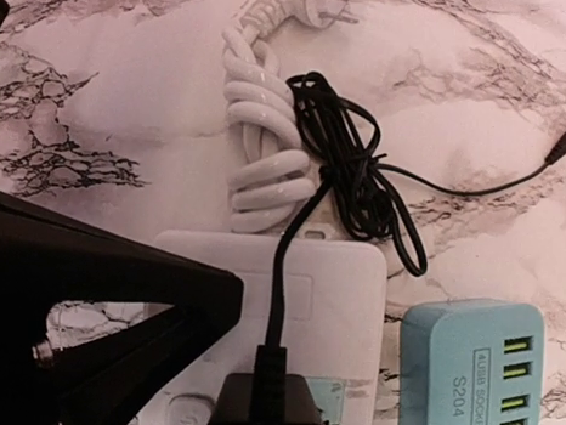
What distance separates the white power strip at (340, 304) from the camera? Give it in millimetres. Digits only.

128

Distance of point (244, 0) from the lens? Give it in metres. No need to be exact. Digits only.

0.18

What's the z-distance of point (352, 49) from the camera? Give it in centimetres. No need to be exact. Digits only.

18

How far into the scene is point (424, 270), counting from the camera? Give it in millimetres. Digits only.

160

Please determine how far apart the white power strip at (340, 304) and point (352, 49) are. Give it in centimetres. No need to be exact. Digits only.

11

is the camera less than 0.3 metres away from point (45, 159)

Yes

